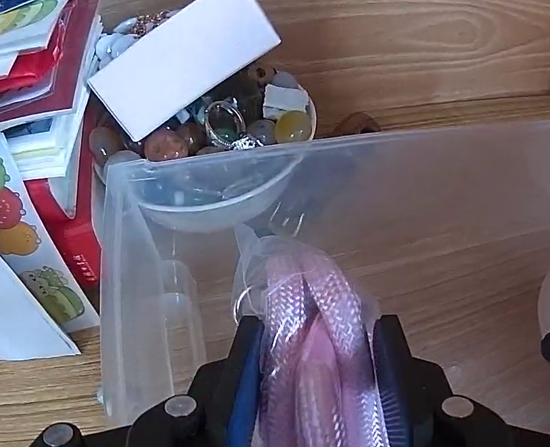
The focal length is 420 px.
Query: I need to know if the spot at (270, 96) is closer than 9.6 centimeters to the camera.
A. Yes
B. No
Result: B
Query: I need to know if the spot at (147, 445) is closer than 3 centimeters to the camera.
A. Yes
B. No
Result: B
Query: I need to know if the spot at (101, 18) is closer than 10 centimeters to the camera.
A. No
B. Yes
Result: A
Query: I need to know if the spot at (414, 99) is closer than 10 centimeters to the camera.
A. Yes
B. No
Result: B
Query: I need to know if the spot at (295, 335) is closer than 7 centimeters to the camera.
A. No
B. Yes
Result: A
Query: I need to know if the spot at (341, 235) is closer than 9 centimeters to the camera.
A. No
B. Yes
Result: A
